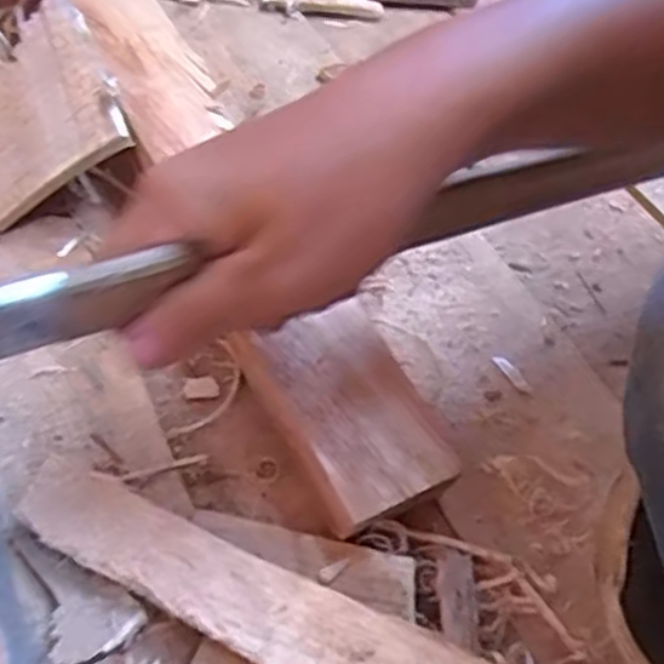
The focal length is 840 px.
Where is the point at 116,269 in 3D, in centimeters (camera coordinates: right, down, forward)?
(-6.1, -1.8, 23.3)

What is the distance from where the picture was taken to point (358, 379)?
318 millimetres

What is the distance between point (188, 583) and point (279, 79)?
29.2cm

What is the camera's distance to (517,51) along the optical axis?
244mm

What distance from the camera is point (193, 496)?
0.320 metres

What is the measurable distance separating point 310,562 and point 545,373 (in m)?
0.133

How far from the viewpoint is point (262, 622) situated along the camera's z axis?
272 mm

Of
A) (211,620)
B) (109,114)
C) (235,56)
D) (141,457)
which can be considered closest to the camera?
(211,620)

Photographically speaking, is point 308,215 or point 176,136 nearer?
point 308,215

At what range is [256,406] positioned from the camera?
0.343 metres

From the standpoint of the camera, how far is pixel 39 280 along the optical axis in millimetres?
223

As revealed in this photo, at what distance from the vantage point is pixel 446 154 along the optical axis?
0.240 m

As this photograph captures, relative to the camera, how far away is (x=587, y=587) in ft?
1.041

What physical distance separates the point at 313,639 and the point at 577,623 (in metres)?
0.096

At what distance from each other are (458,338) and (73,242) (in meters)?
0.177

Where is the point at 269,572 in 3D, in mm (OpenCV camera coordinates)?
(-21, 77, 281)

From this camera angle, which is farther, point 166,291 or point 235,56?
point 235,56

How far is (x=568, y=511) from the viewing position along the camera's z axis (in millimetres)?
331

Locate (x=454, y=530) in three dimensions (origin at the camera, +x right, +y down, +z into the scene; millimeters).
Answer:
(43, 71, 325)

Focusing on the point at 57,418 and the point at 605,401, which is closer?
the point at 57,418

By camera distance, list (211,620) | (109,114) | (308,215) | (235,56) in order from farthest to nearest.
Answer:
1. (235,56)
2. (109,114)
3. (211,620)
4. (308,215)

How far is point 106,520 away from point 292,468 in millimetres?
81

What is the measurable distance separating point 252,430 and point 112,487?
2.56 inches
